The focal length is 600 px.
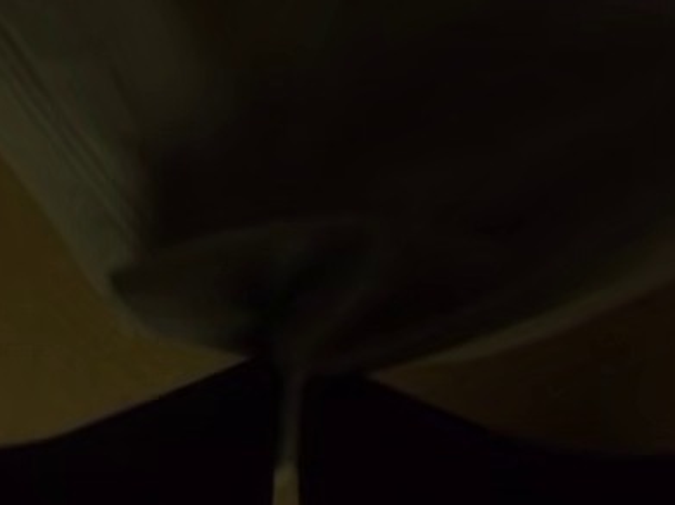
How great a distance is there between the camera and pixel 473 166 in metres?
0.107

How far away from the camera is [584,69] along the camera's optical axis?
0.101m

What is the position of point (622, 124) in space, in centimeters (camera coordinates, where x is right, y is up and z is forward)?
(5.5, 2.4, 10.4)

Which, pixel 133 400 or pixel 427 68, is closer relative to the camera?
pixel 427 68

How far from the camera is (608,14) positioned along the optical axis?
0.098 metres

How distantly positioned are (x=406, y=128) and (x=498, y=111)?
17mm

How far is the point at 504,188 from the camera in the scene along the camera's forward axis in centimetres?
10.8

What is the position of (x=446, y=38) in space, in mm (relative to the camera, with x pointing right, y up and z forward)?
(20, 37, 99)

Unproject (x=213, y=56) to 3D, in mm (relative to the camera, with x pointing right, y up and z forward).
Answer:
(-23, 36, 105)

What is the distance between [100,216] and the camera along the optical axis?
0.376 ft

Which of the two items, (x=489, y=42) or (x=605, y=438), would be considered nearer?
(x=489, y=42)

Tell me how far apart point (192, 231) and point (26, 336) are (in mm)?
54

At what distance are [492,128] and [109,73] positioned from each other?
0.240ft

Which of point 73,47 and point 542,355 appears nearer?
point 73,47

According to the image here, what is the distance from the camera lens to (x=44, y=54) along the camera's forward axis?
103 millimetres

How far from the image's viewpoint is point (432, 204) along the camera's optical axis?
0.108 m

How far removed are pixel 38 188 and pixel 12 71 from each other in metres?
0.025

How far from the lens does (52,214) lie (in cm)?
11.5

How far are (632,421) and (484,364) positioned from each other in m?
0.052

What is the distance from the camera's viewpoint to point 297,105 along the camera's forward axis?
103mm

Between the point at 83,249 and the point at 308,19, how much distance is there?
6.6cm
